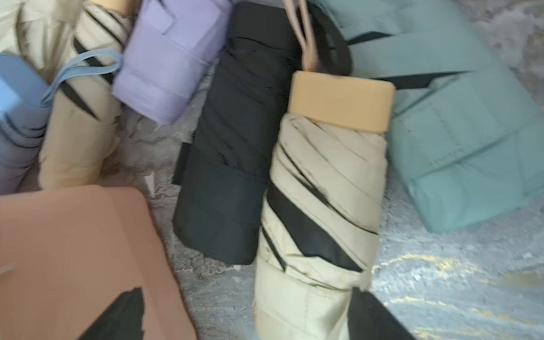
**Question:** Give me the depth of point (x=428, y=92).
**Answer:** 6.2 inches.

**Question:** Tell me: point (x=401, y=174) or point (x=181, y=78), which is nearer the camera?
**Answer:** Point (x=401, y=174).

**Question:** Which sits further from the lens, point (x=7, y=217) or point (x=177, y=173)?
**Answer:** Point (x=177, y=173).

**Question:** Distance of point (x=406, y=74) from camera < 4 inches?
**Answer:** No.

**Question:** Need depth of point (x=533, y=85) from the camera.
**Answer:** 6.9 inches.

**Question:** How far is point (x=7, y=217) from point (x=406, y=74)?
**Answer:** 8.5 inches.

